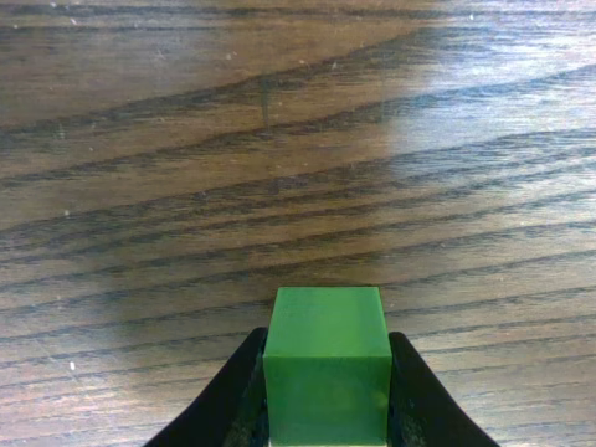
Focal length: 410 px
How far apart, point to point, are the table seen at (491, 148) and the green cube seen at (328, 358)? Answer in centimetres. That's roughly 5.9cm.
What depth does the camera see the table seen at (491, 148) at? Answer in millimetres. It's 90mm away.
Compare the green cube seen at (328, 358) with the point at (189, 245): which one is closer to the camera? The green cube seen at (328, 358) is closer.
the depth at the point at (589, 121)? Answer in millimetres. Somewhere near 87mm.
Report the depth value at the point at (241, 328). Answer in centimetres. Looks like 11.0cm.
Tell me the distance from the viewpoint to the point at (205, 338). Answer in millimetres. Roughly 112mm from the viewpoint.
